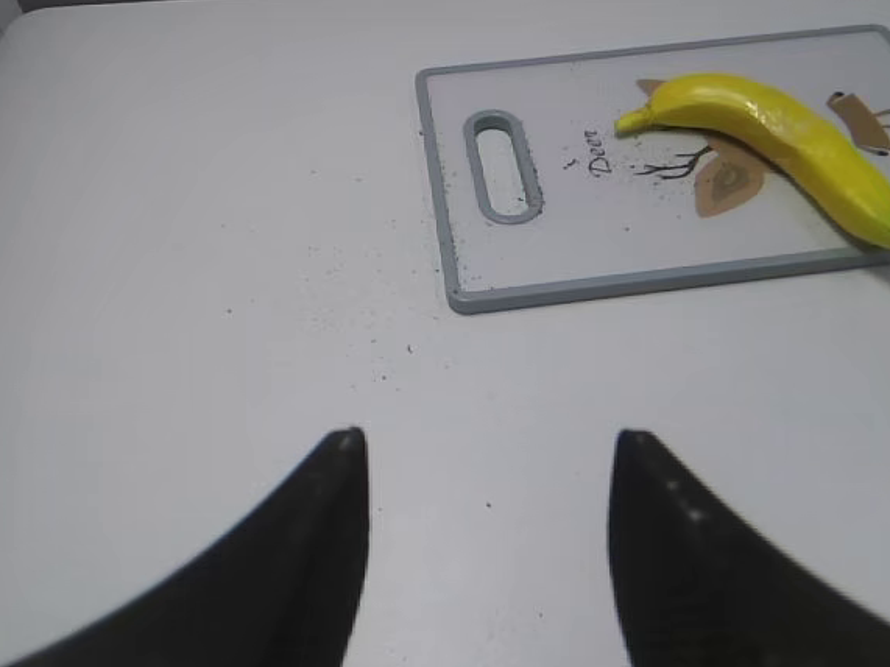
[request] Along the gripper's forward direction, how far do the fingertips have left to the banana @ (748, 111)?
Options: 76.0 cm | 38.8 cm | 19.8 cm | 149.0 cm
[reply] 38.8 cm
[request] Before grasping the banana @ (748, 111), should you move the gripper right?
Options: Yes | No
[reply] Yes
